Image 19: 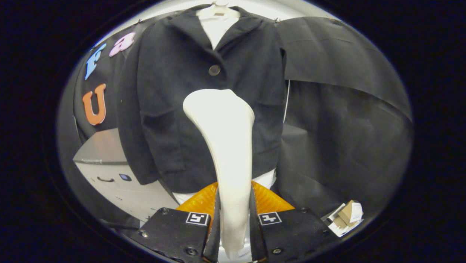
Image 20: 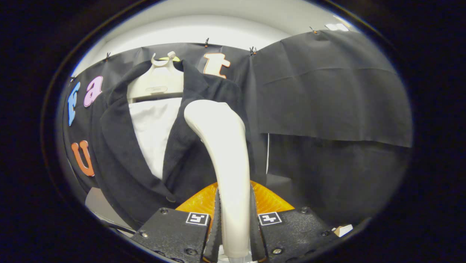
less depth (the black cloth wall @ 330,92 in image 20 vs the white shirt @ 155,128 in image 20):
white shirt
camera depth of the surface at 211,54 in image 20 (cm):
67.1
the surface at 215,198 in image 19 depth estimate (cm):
9.6
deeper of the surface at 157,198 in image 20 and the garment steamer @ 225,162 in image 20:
surface at 157,198 in image 20
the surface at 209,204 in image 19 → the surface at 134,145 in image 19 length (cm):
23.5
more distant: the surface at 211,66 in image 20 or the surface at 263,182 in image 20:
surface at 263,182 in image 20
